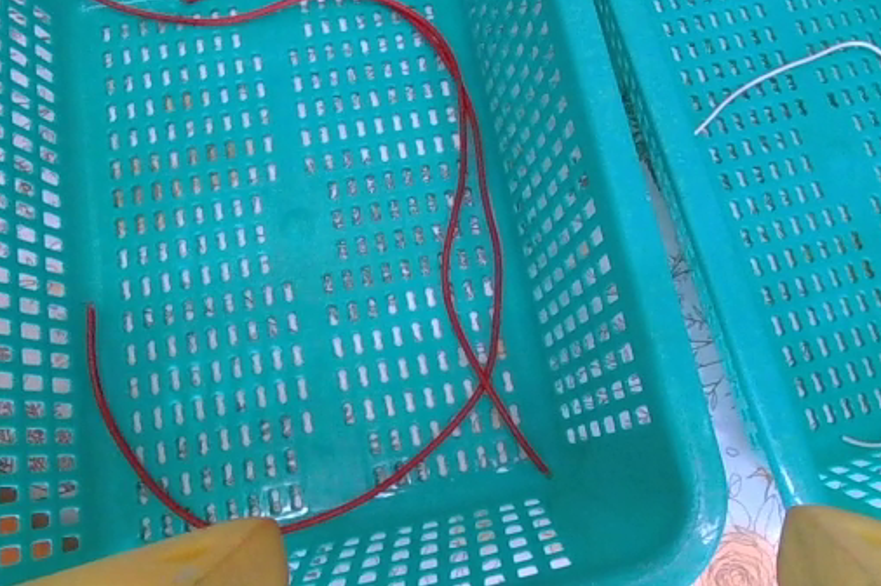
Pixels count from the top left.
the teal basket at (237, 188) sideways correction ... 13.7 cm left
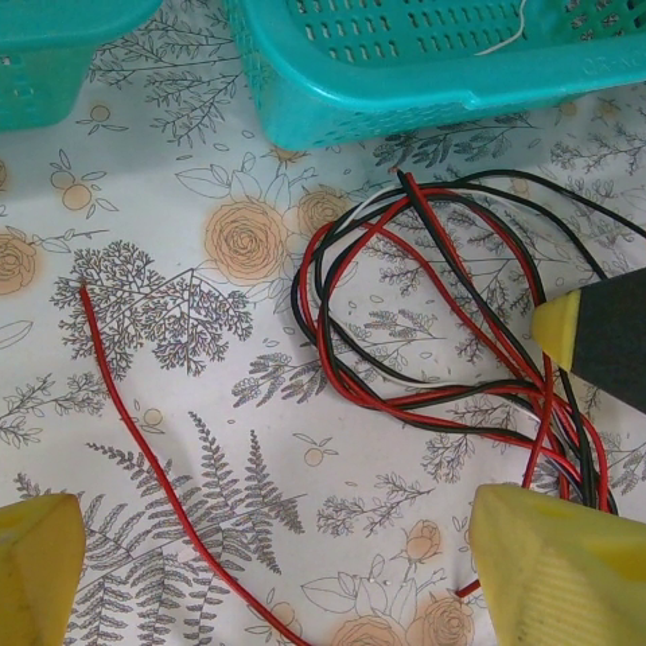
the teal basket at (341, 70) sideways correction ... 1.9 cm right
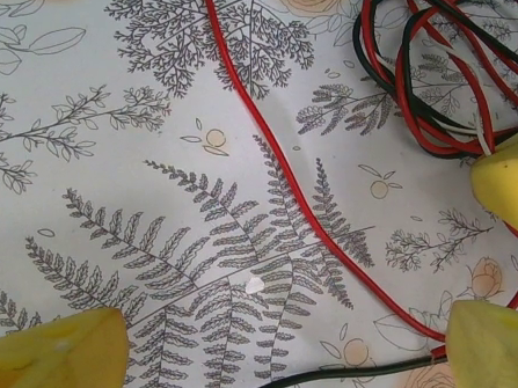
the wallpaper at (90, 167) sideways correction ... 6.9 cm left
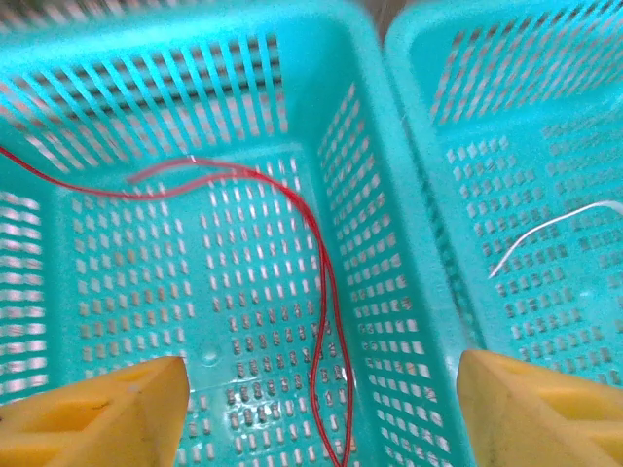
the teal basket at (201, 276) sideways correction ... 8.2 cm left
